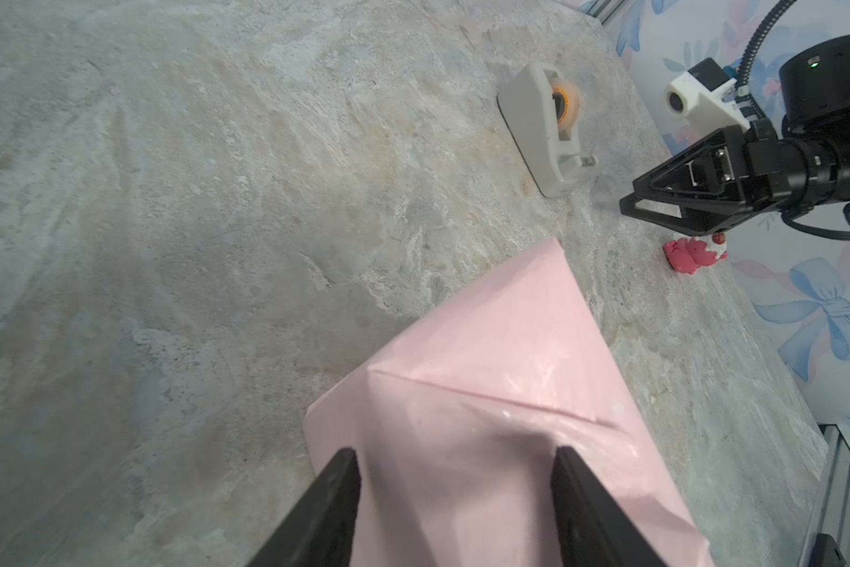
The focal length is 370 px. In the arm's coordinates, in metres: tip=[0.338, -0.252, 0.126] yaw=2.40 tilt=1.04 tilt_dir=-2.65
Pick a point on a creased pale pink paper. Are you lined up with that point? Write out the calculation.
Creased pale pink paper: pixel (497, 382)
Going straight down, the gripper lands at: (455, 467)
Gap right in the image ≈ 0.007 m
Gap up in the image ≈ 0.019 m
Image right, in the arm's axes = (cos(yaw), sin(yaw)) = (cos(2.40), sin(2.40)) = (-0.737, 0.675)
Image up, in the arm's axes = (-sin(yaw), cos(yaw)) = (-0.675, -0.737)
Move = gap right · image right + gap up · image up = 0.007 · (-0.737, 0.675) + 0.019 · (-0.675, -0.737) = (-0.018, -0.009) m
New position = tip + move = (0.338, -0.252) + (-0.018, -0.009) = (0.320, -0.261) m
Length of the move = √((-0.018)² + (-0.009)²) = 0.02012 m
Lined up (within 0.02 m)? 0.02012 ≥ 0.02, so no
